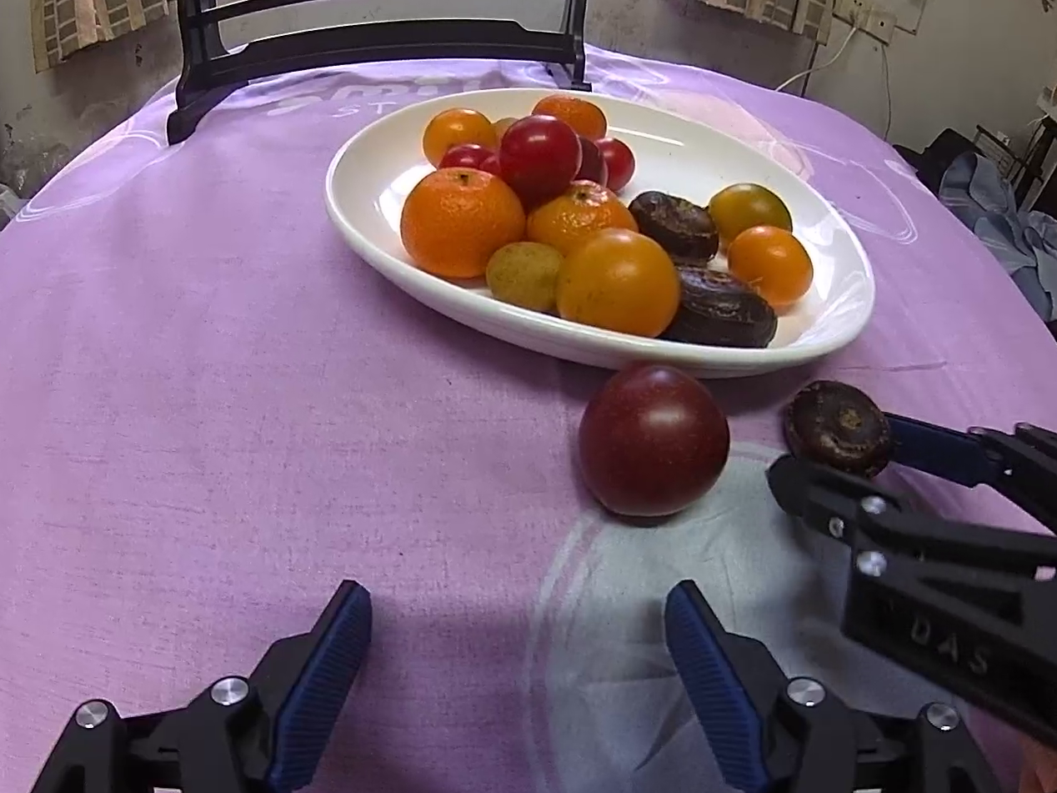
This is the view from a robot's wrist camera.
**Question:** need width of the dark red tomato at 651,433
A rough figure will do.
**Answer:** ~39 mm

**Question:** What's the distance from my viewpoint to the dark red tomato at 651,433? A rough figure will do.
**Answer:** ~122 mm

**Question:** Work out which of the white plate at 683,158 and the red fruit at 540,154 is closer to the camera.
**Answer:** the red fruit

